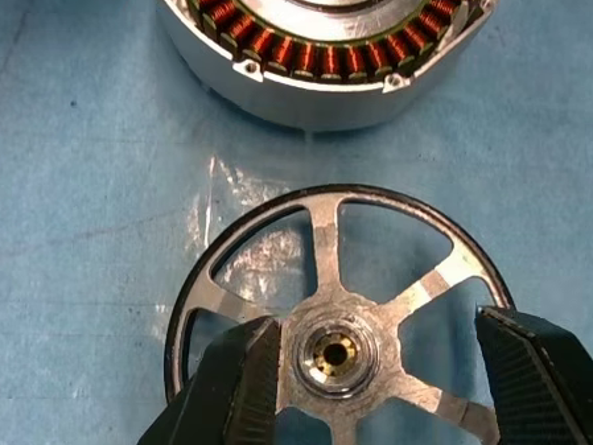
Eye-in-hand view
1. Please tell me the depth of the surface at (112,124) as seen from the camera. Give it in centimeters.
14.4 centimetres
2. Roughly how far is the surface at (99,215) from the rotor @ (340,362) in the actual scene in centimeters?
7.2 centimetres
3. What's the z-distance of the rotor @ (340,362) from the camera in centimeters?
10.9 centimetres
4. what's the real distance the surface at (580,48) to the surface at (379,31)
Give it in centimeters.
7.7 centimetres
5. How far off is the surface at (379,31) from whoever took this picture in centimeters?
12.8 centimetres
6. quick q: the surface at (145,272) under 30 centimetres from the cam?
Yes
